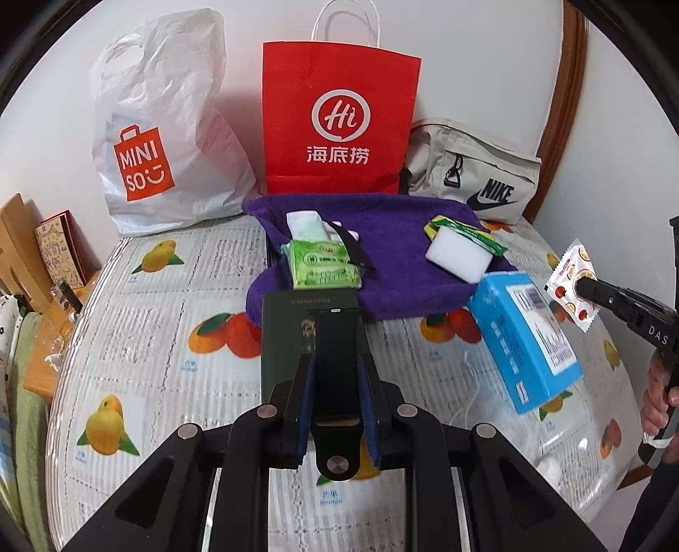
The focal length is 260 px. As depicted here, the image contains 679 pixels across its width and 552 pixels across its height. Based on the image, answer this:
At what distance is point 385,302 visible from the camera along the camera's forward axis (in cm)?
25.3

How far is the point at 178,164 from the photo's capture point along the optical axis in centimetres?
25.2

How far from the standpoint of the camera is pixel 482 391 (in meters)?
0.23

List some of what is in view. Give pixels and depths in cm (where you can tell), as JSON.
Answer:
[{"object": "sachet", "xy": [571, 280]}, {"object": "dark green box", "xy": [284, 340], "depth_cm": 18.0}, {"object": "blue box", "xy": [526, 340], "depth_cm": 20.5}, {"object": "sponge", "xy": [458, 259], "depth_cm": 30.3}, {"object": "purple towel", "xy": [395, 259], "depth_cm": 33.9}, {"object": "black strap", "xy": [338, 365], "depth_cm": 12.5}]

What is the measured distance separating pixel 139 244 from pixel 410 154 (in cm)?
49.2

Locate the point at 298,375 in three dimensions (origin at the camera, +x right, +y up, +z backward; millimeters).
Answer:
(-15, -32, -100)

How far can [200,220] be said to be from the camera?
1.117 ft

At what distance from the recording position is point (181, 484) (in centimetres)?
4.3

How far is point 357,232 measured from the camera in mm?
370

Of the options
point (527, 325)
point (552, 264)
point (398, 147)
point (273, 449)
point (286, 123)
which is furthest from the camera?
point (552, 264)

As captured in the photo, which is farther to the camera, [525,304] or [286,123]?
[286,123]

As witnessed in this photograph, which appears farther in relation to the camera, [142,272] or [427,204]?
[427,204]

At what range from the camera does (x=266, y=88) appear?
26.9 cm

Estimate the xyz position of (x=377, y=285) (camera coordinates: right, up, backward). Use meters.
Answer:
(0.050, 0.010, -0.303)

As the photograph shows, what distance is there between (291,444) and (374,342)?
0.20 m

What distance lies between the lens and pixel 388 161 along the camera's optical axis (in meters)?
0.38

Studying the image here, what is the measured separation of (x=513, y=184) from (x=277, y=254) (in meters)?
0.48

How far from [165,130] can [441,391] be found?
0.42m
